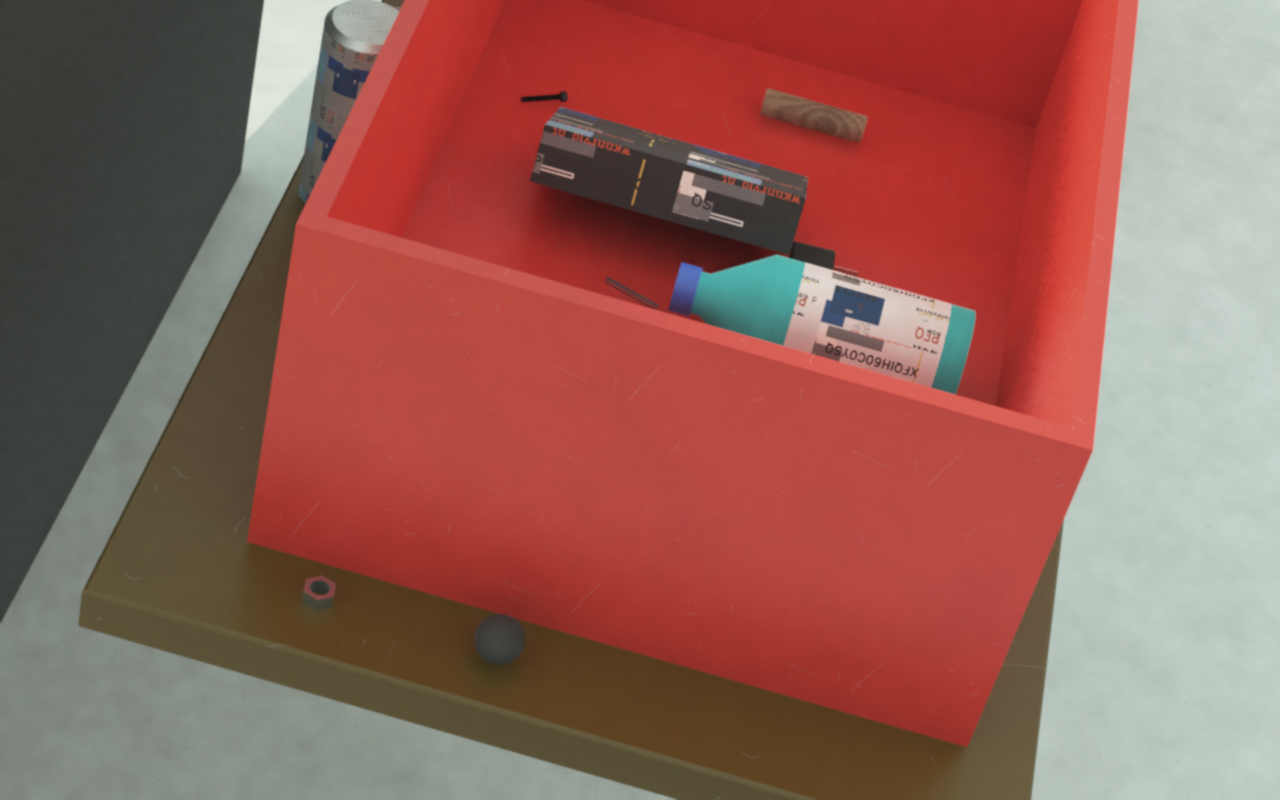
Say whether the cylinder at 813,115 is located less than 5 metres from the camera that shot this.
Yes.
Say whether the bolt at 559,96 is located less than 0.8 metres from the camera that shot this.
No.
Say whether the box at 670,179 is located less than 0.7 metres from the camera that shot this.
No.
Say whether the point at 234,532 is located less than 0.7 metres from the camera that shot this.
No.
Say whether the point at 181,702 is located less than 1.6 metres from the camera that shot this.
No.
Say whether the point at 860,510 is located less than 1.1 metres from the camera that shot this.
No.
From the viewpoint of this shot, is the point at 934,380 under 0.8 metres away?
No.
What's the distance to the point at 323,540 from the camera position (meters)?
1.49
